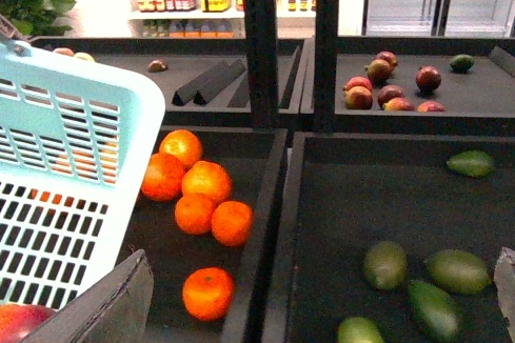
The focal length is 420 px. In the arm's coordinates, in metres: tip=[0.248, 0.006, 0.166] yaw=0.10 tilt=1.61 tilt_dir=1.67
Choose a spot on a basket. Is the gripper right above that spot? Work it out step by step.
Basket: pixel (37, 129)
Spot straight below the gripper: below the image
Gap right in the image ~ -0.259 m
Gap up in the image ~ 0.312 m
Image right, in the arm's axes = (cos(yaw), sin(yaw)) = (cos(0.10), sin(0.10)) = (0.995, 0.100)
Image up, in the arm's axes = (-sin(yaw), cos(yaw)) = (-0.100, 0.995)
Move = gap right * image right + gap up * image up = -0.259 * (0.995, 0.100) + 0.312 * (-0.100, 0.995) = (-0.289, 0.285) m
Goal = tip + move = (0.248, 0.006) + (-0.289, 0.285) = (-0.041, 0.291) m
Distance to move = sqrt((-0.289)**2 + 0.285**2) = 0.406 m
Lined up (within 0.02 m)? 0.406 >= 0.02, so no
